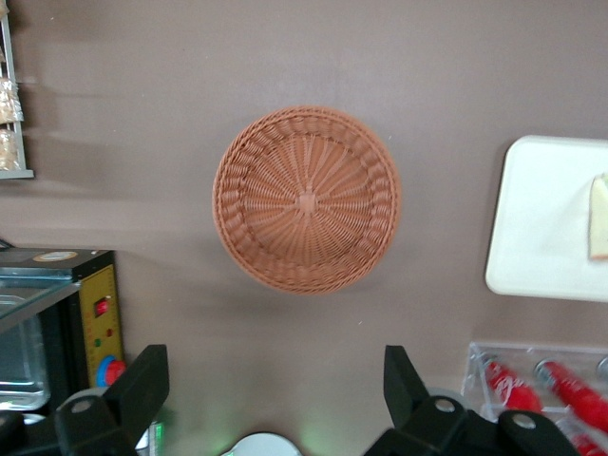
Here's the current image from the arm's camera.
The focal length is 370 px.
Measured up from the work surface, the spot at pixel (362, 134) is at 5.4 cm.
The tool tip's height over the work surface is 47.6 cm.
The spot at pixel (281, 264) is 2.7 cm above the work surface.
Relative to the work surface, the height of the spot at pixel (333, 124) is 4.2 cm.
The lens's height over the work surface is 62.5 cm.
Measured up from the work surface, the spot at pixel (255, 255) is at 3.3 cm.
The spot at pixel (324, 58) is 0.0 cm above the work surface.
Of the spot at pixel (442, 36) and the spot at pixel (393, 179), the spot at pixel (393, 179) is higher.
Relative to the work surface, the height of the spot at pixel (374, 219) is 2.6 cm.
